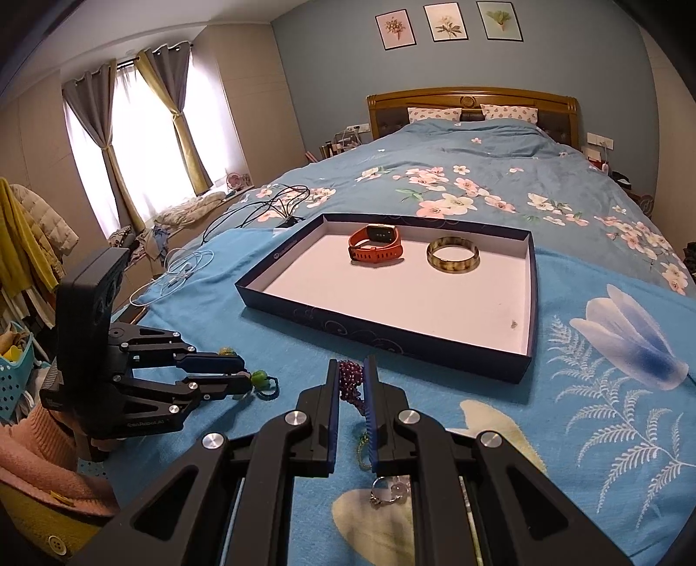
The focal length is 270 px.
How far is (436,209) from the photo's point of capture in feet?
1.738

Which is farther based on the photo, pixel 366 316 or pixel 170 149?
pixel 170 149

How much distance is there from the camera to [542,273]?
0.235 meters

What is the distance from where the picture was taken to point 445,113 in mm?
1559

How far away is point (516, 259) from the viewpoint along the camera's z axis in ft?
0.865

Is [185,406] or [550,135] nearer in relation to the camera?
[185,406]

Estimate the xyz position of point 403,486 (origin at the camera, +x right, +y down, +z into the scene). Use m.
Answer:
(0.032, 0.110, 0.129)

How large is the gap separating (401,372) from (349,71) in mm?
2751

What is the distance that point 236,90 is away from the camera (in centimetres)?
176.4

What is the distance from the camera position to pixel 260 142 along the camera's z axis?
2.201 metres

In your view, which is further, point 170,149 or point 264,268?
point 170,149

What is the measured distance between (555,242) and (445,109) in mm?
1866

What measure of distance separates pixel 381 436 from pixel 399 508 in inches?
3.56

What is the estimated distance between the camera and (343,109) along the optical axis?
2.156 m

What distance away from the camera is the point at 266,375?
0.208 meters

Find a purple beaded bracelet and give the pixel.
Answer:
[350, 380]

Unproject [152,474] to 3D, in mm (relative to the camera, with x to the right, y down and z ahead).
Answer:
(-170, 149, 146)

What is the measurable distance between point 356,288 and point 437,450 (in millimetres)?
229
